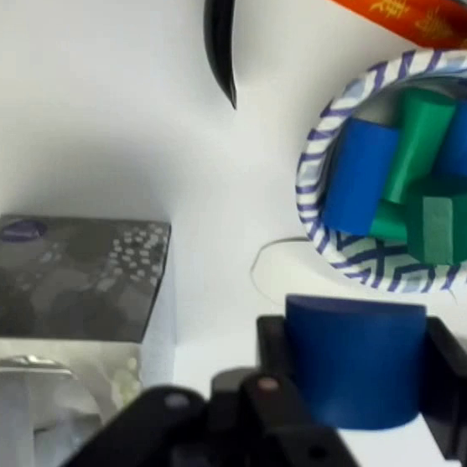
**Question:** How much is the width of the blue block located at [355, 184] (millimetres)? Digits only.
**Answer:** 31

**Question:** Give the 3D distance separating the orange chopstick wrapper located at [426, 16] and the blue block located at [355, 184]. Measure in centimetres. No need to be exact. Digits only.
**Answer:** 9

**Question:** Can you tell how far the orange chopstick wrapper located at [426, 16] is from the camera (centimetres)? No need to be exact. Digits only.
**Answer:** 33

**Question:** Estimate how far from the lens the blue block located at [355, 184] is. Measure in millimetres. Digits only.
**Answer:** 341

